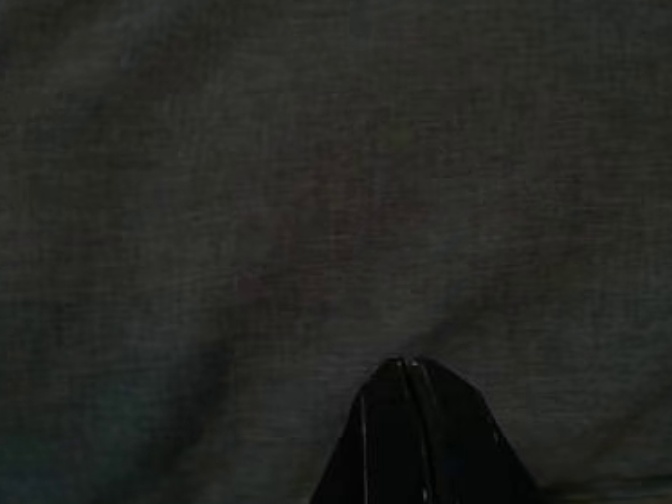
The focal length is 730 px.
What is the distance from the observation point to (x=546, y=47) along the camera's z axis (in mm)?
138

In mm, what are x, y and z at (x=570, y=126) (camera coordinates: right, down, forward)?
(42, -22, 131)

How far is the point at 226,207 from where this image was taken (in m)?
0.128

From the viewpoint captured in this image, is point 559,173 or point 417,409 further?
point 559,173

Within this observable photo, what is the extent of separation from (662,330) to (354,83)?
0.229 ft

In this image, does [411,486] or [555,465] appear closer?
[411,486]

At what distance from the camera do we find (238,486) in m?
0.132

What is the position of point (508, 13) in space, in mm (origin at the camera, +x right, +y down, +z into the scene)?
(33, -46, 142)

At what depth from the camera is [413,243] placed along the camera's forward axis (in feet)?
0.410

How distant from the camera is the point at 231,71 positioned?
139 mm

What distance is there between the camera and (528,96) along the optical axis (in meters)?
0.134

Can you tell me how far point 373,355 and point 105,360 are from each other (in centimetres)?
4.5

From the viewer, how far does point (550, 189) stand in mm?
127

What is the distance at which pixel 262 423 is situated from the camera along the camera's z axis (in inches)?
4.94

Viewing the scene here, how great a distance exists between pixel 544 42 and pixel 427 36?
0.073ft

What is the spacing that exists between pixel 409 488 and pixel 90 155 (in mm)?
88

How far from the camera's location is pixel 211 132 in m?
0.134

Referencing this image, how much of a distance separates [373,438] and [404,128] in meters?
0.066

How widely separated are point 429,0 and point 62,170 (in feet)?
0.251

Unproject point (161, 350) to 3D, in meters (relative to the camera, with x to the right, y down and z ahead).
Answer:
(-0.029, 0.017, 0.122)
